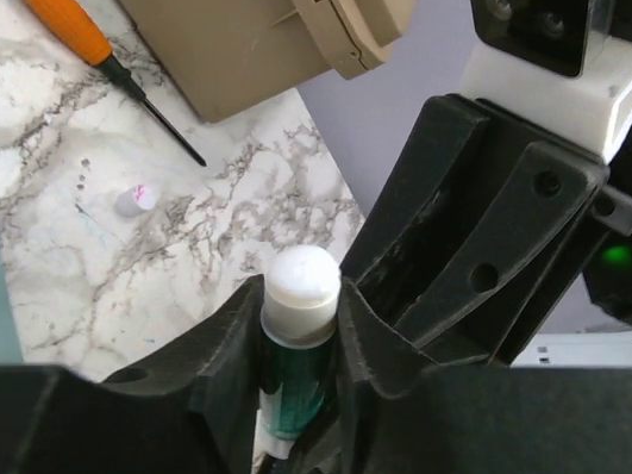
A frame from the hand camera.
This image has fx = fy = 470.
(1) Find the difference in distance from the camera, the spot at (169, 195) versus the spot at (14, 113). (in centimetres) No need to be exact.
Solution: Around 9 cm, I think.
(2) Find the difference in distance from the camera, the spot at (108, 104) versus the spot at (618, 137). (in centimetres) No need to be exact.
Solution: Around 21 cm, I think.
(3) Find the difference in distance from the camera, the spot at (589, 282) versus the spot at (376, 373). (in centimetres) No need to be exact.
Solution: Around 17 cm, I think.
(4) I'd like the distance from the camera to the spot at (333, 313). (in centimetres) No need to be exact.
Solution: It's about 11 cm away.
